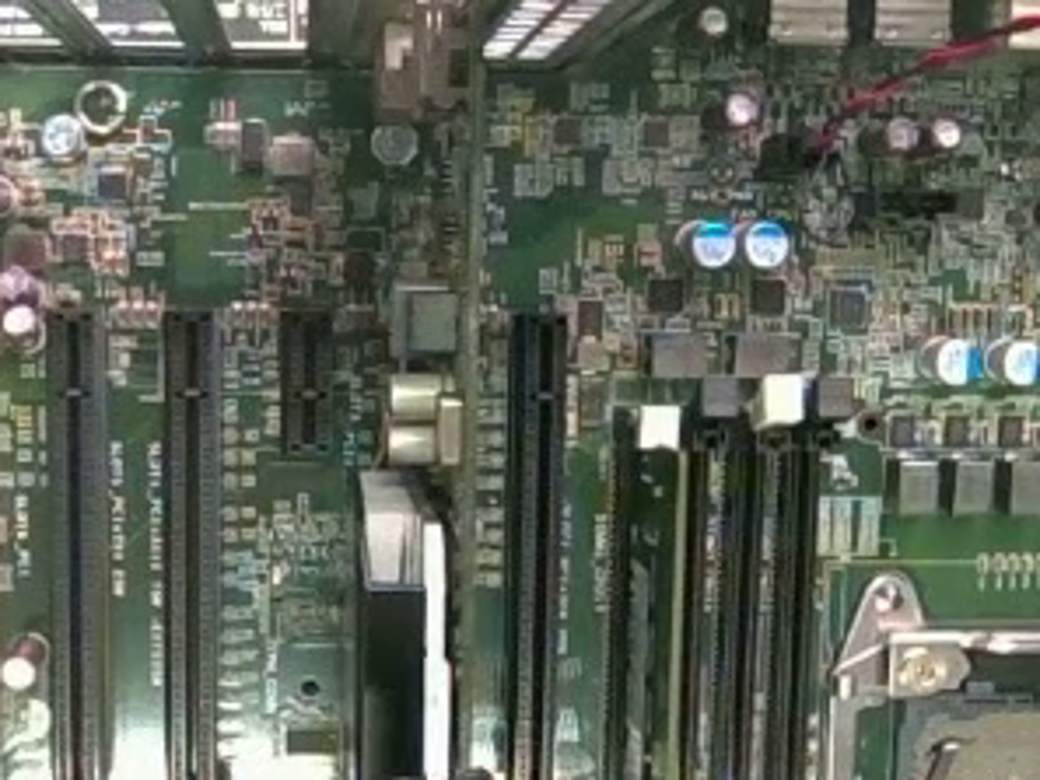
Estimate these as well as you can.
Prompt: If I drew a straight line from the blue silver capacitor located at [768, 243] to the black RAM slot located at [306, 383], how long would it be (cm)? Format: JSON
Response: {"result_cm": 8.5}

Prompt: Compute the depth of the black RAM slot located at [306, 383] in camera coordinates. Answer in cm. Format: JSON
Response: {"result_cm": 24.6}

